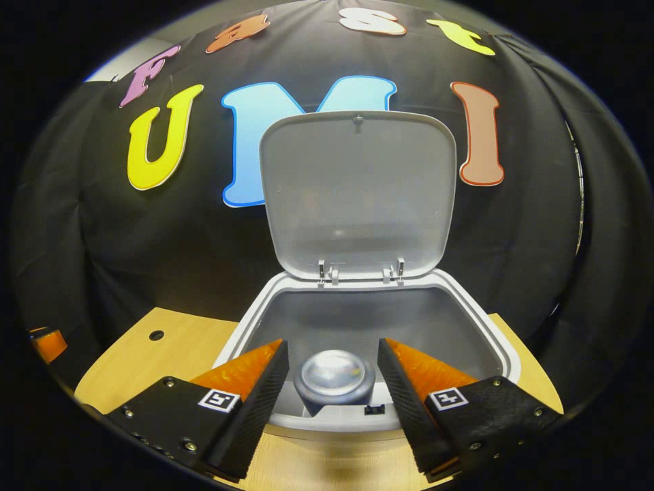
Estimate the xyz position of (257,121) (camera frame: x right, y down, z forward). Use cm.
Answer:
(-12.6, -25.5, 32.1)

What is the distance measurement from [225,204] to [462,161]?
1.596 feet

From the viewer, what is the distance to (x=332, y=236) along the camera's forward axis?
0.220m

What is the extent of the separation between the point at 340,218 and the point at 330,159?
6.5 centimetres

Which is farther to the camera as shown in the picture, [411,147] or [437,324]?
[437,324]

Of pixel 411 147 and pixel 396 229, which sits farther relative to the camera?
pixel 396 229

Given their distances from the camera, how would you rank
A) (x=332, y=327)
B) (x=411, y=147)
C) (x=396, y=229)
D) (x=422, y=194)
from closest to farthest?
(x=411, y=147)
(x=422, y=194)
(x=396, y=229)
(x=332, y=327)

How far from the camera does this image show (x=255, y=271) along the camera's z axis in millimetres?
454

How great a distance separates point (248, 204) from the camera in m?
0.388

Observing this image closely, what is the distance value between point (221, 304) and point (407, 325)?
464 millimetres

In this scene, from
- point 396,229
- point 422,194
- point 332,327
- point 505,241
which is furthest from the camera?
point 505,241

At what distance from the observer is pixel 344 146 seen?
0.564 feet

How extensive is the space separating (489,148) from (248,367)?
1.818 ft

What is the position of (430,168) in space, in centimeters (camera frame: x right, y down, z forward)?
(9.4, -8.0, 17.2)

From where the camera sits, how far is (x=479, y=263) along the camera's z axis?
42.9 cm

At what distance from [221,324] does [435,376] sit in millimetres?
590

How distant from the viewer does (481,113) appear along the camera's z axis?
29.4 centimetres

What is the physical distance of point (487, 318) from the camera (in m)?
0.133

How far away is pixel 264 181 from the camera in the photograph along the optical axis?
195mm

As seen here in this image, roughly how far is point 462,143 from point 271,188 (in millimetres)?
390

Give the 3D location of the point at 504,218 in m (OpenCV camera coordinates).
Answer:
(0.417, -0.077, 0.383)

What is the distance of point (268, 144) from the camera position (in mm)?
174

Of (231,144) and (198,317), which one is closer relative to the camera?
(231,144)
